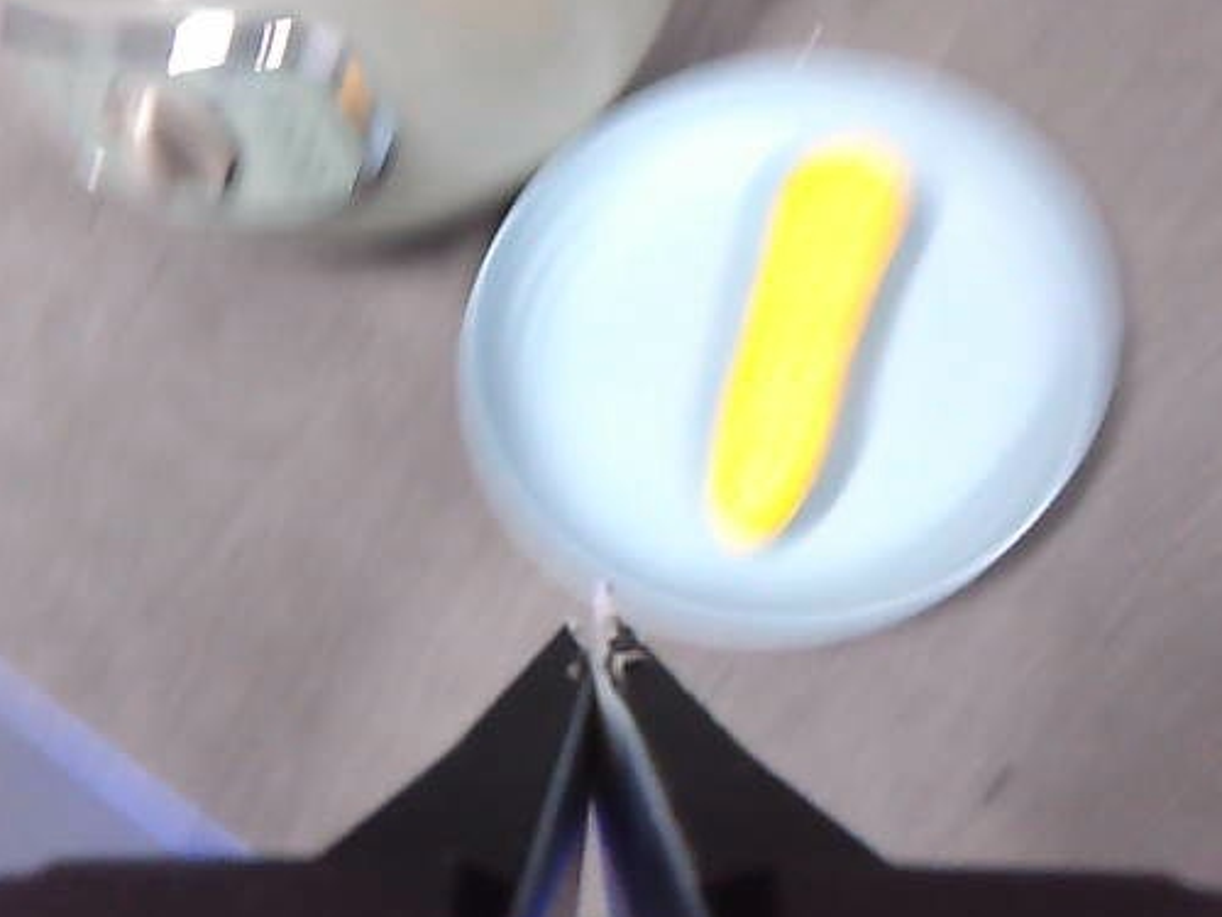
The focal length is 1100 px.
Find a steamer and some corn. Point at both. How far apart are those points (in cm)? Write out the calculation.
Steamer: at (433, 28), depth ≈ 32.1 cm
Corn: at (802, 343), depth ≈ 32.9 cm
Difference in the image plane ≈ 14.2 cm
Depth difference = 32.9 − 32.1 = 0.8 cm
Straight-line distance = √(difference in the image plane² + depth difference²) = √(14.2² + 0.8²) = 14.2 cm
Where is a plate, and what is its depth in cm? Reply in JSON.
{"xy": [578, 377], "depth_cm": 37.6}
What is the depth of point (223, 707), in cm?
34.8
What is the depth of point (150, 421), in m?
0.40
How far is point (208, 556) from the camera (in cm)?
37.3
